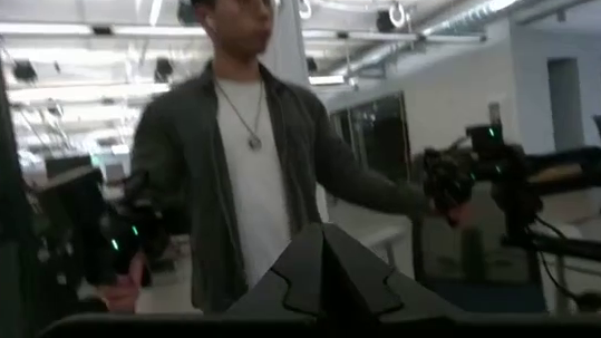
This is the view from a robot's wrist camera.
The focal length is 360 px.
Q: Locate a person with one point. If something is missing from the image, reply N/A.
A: (232, 152)
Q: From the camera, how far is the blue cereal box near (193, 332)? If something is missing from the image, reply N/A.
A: N/A
